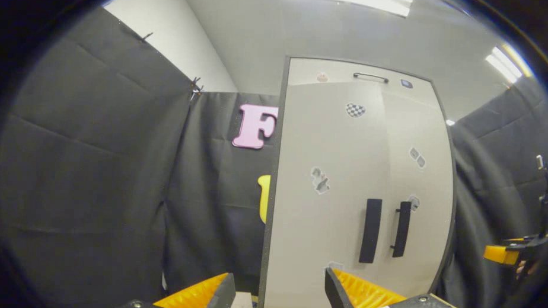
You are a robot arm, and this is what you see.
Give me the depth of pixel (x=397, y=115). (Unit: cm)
47.5 centimeters
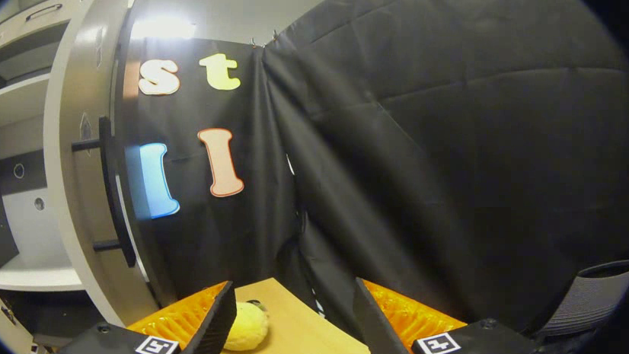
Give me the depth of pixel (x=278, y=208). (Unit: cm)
100.2 centimeters
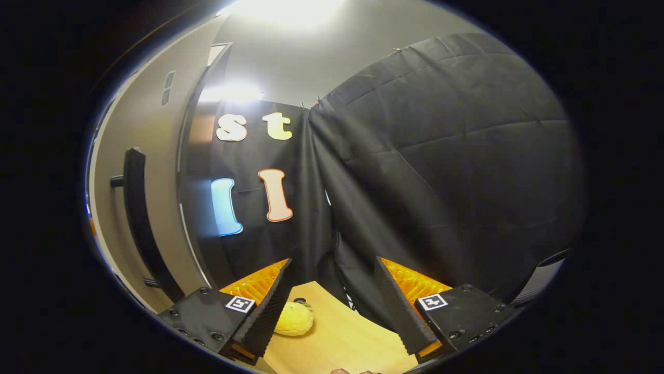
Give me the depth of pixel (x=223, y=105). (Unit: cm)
69.4 centimeters
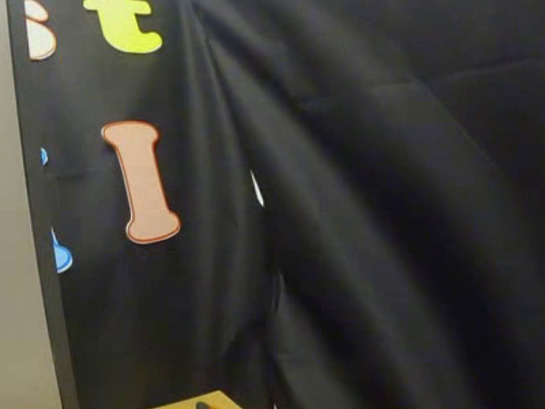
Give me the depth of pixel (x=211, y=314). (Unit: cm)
99.6 centimeters
